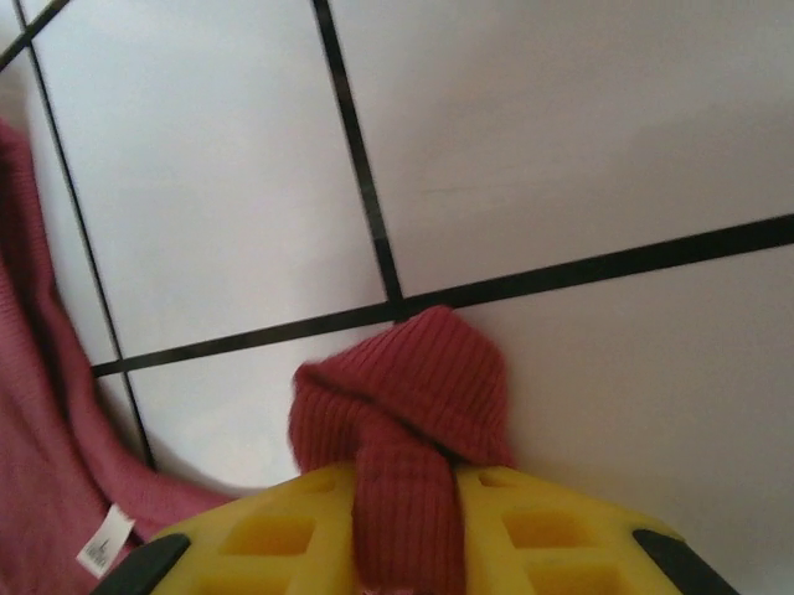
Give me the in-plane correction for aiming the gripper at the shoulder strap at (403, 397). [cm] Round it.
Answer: 0 to the left, 2 up
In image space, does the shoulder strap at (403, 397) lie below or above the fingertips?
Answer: above
